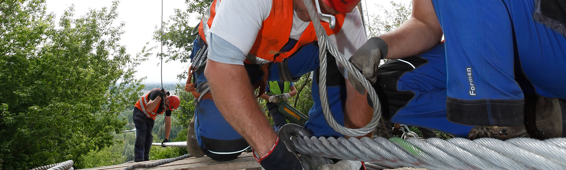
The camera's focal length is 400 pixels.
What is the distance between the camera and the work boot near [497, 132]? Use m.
1.568 meters
